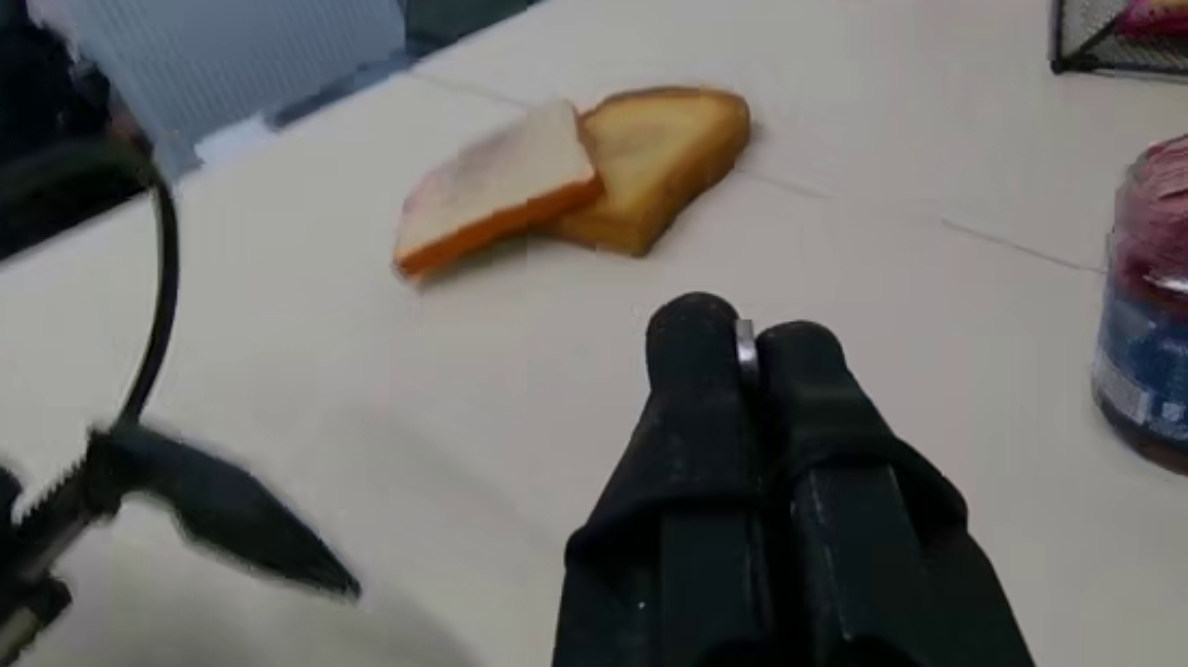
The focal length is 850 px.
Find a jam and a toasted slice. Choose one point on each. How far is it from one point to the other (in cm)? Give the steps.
Jam: at (1186, 286), depth ≈ 20.8 cm
Toasted slice: at (528, 173), depth ≈ 42.5 cm
Difference across the image ≈ 20.4 cm
Depth difference = 42.5 - 20.8 = 21.7 cm
Straight-line distance = √(difference across the image² + depth difference²) = √(20.4² + 21.7²) = 29.8 cm
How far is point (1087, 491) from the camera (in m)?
0.241
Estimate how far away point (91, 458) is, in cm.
21.8
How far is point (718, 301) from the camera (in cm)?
9.8
